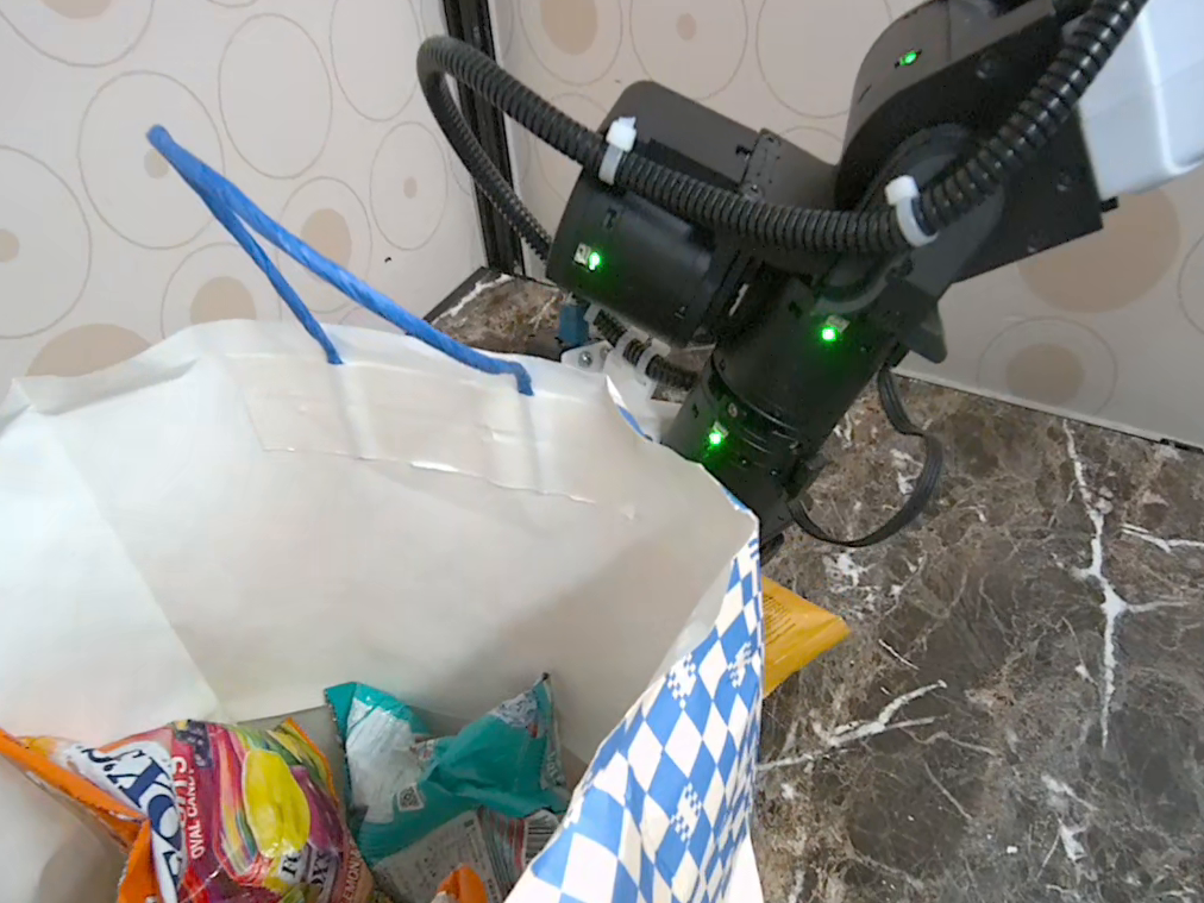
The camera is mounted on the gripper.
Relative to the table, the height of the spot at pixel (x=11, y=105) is 0.261 meters.
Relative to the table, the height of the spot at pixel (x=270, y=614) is 0.131 meters.
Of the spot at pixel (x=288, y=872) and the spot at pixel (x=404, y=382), the spot at pixel (x=404, y=382) is higher.
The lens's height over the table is 0.413 meters.
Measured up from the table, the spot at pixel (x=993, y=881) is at 0.000 meters.
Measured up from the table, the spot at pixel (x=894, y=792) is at 0.000 meters.
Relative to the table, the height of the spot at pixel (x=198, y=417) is 0.233 meters.
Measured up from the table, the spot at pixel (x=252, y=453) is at 0.214 meters.
